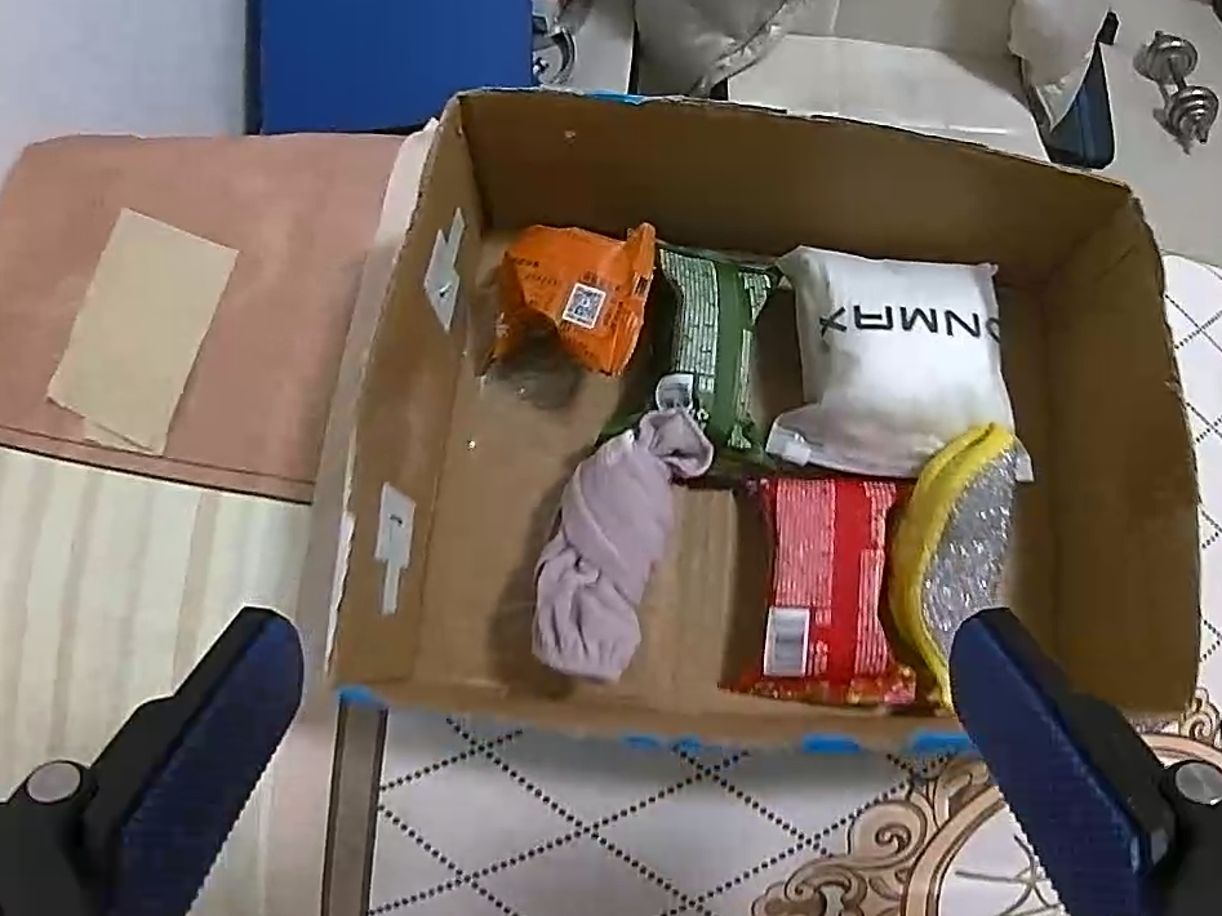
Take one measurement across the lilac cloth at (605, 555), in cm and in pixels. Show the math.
Real size ≈ 11.6 cm
Opposite edges: (559, 672), (663, 410)
Apparent size = √((663 − 559)² + (672 − 410)²) = 282 px
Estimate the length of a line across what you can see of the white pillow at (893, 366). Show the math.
Real size ≈ 10.1 cm
Opposite edges: (886, 475), (901, 262)
Apparent size = √((901 − 886)² + (475 − 262)²) = 214 px
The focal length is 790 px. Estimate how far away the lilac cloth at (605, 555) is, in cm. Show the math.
Distance from the camera = focal length × real size / apparent size = 790 × 11.6 / 282 = 32.5 cm
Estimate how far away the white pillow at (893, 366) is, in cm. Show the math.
Distance from the camera = focal length × real size / apparent size = 790 × 10.1 / 214 = 37.3 cm
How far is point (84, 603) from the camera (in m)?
0.342
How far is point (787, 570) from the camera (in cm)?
33.3
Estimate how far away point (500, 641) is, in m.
0.345
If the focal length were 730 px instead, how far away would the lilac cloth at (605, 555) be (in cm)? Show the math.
Distance from the camera = focal length × real size / apparent size = 730 × 11.6 / 282 = 30.0 cm
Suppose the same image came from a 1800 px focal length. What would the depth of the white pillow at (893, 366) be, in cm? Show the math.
Distance from the camera = focal length × real size / apparent size = 1800 × 10.1 / 214 = 85.0 cm
